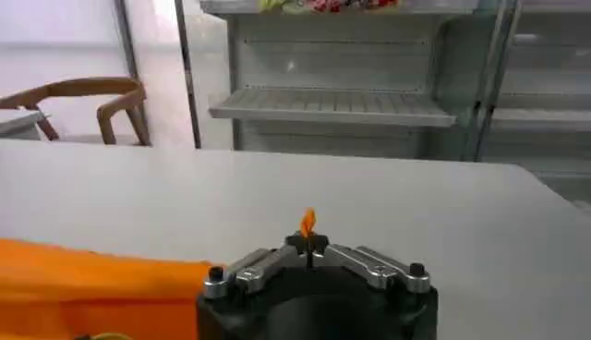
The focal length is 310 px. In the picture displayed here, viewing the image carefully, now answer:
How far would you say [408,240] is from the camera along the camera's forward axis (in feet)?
1.167

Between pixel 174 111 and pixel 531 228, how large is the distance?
1880mm

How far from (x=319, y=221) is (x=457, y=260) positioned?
162 mm

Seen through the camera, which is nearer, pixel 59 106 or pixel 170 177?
pixel 170 177

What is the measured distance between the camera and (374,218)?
396 mm

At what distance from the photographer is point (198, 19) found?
1093mm

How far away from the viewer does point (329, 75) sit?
1.415 metres

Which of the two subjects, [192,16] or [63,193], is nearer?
[63,193]

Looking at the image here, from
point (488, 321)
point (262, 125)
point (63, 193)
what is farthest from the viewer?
point (262, 125)

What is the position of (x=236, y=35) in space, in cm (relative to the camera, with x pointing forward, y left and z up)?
(139.9, 28.6, 64.3)

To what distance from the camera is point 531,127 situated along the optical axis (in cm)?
104.5

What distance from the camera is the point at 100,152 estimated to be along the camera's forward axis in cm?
59.8

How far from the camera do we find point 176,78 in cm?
177.4

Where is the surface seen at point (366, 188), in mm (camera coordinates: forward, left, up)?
(469, -103, -19)

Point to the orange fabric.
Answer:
(92,287)

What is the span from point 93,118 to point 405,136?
6.180ft

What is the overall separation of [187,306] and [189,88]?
0.924 m

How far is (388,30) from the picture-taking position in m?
1.303
